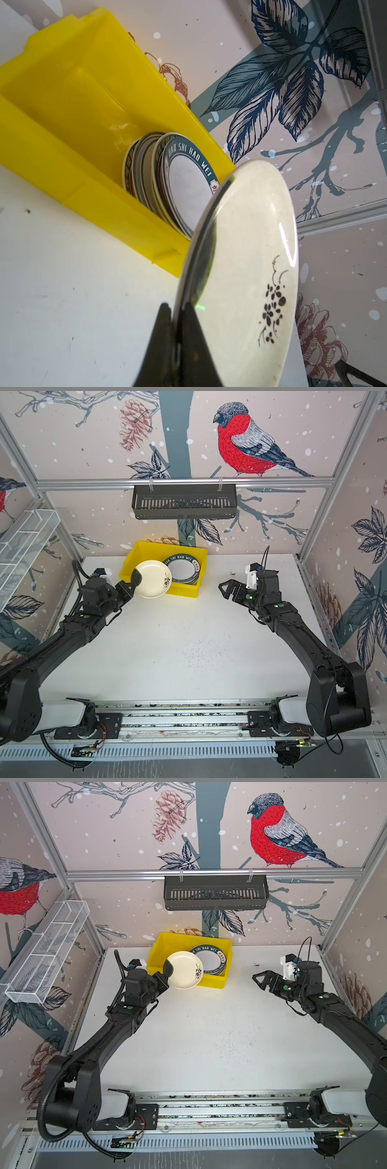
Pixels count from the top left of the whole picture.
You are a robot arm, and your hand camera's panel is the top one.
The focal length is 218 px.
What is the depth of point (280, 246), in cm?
17.8
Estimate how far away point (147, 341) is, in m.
0.293
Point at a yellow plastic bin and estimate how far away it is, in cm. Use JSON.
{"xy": [41, 133], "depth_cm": 18.2}
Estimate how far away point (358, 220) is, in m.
0.715
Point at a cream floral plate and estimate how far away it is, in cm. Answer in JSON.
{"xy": [244, 268], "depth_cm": 15.0}
